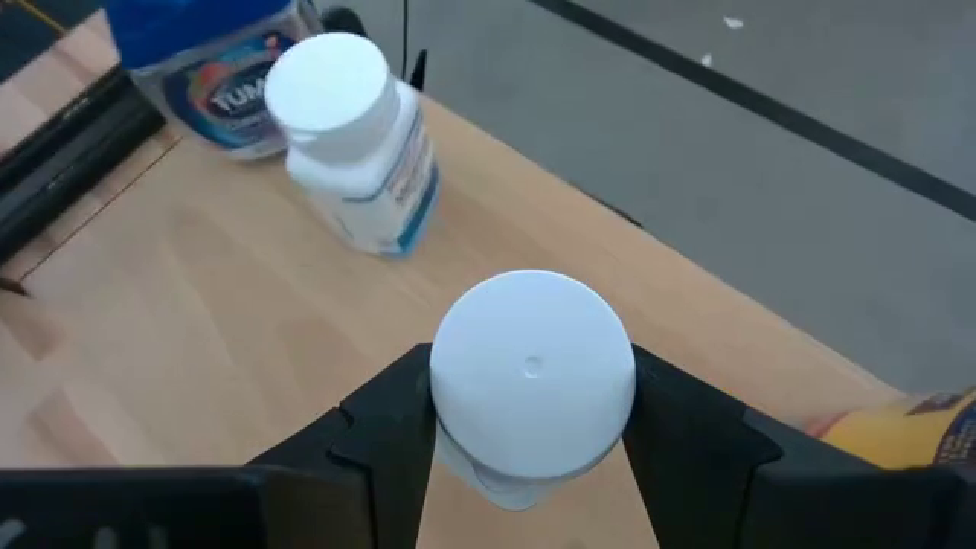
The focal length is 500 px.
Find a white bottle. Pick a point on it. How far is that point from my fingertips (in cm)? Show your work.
Where the fingertips would meet: pixel (531, 362), depth: about 10.9 cm
White bottle: pixel (343, 109), depth: about 15.4 cm
Forward = object depth - fingertip depth = 15.4 - 10.9 = 4.5 cm
Right of the fingertips: about -5.4 cm
Down from the fingertips: about -7.1 cm
Straight-line distance = sqrt(forward^2 + right^2 + down^2) = sqrt(4.5^2 + (-5.4)^2 + (-7.1)^2) = 10.0 cm
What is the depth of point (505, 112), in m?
1.41
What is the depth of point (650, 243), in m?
0.22
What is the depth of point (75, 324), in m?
0.23
